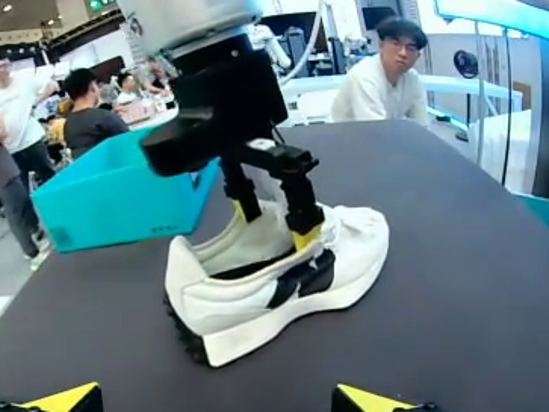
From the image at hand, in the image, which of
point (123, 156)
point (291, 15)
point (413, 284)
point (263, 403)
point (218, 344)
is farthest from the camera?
point (291, 15)

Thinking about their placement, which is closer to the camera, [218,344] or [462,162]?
[218,344]

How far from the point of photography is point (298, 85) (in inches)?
81.27

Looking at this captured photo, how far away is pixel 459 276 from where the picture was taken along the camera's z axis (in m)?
0.357

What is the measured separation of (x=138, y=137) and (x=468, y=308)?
827mm

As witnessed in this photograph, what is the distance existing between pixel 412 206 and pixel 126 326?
48.0 centimetres

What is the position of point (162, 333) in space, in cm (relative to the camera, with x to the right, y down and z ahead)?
(-12.7, 14.5, 32.9)

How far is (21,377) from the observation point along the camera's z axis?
26.5 centimetres

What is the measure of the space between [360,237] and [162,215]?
1.058 feet

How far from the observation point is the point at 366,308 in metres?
0.334

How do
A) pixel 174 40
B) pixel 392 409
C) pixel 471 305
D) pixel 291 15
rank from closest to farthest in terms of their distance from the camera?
pixel 392 409 → pixel 174 40 → pixel 471 305 → pixel 291 15

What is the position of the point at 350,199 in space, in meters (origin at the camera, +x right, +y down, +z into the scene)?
(0.135, -0.015, 0.565)

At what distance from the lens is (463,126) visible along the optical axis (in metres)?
3.664

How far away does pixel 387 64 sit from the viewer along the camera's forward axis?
118.3 cm

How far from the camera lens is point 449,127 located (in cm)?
377.0

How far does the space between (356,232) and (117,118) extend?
5.576 ft

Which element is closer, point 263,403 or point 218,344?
point 263,403

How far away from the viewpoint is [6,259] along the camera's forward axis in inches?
90.88

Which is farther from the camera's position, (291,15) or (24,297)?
(291,15)

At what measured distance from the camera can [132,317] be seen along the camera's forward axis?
14.06 inches

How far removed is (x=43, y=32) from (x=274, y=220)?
9370mm

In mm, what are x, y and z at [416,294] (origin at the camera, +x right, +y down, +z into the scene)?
(170, 95, 341)

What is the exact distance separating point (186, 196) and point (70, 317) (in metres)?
0.271
